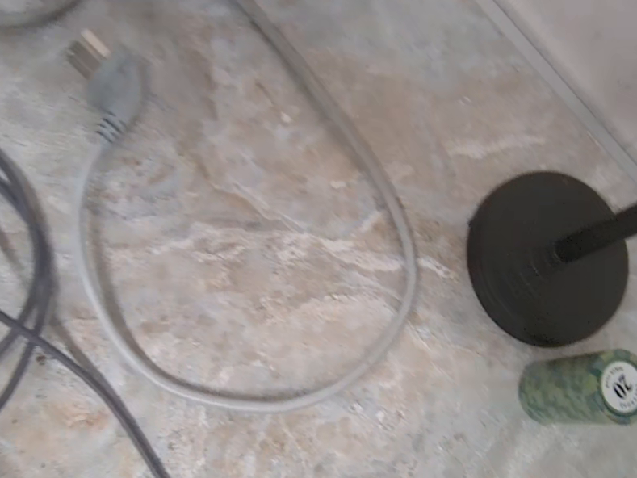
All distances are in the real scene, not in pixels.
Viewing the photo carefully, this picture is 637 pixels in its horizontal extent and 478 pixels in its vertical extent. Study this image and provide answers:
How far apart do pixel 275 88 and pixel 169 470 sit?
246 mm

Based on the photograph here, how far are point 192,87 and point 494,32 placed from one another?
23.8 centimetres

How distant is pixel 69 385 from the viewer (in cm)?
30.5

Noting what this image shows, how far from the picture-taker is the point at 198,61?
38.2 cm

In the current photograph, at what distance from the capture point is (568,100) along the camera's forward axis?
1.477 feet

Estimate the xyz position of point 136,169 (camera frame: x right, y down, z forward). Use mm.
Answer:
(-118, -39, 351)

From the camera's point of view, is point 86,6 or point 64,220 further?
point 86,6

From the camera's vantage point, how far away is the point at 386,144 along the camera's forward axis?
400 millimetres

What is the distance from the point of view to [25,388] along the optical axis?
0.30 m

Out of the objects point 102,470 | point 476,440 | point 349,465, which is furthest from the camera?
point 476,440

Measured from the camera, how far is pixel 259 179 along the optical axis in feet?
1.21

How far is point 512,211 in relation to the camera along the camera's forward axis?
0.39 meters

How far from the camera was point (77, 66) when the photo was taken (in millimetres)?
335

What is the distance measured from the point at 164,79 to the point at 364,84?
140 mm

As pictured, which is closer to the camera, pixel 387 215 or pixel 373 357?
pixel 373 357

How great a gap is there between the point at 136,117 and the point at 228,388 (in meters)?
0.17

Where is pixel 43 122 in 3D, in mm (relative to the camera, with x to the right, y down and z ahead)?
(-176, -67, 345)

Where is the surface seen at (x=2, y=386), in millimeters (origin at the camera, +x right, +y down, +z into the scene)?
(-185, 80, 296)

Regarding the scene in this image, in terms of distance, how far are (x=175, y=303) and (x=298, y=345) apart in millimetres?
82

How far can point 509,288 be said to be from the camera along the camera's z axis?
0.37m

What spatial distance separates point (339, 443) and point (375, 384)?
0.141ft

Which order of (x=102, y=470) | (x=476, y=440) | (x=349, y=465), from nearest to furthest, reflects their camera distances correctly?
(x=102, y=470)
(x=349, y=465)
(x=476, y=440)

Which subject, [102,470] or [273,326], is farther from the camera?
[273,326]
